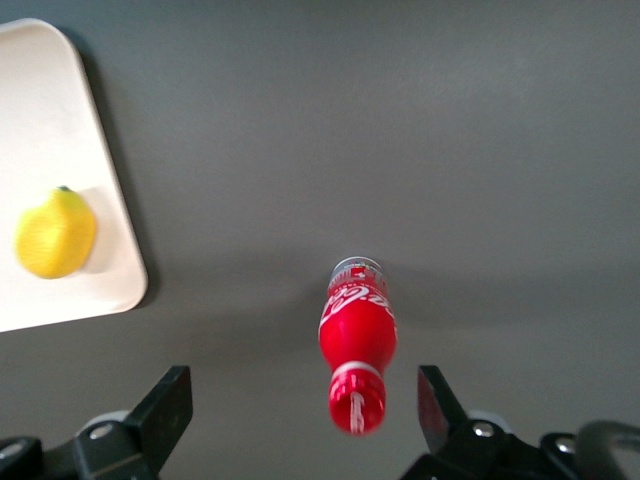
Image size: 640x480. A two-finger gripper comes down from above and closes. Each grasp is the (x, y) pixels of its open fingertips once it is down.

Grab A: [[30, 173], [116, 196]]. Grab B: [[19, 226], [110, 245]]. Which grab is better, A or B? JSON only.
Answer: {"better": "B", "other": "slips"}

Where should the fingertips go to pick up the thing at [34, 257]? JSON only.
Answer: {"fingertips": [[21, 211], [111, 233]]}

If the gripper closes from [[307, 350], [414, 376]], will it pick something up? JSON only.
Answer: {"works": true}

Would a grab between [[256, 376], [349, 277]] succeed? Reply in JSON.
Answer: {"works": false, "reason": "misses"}

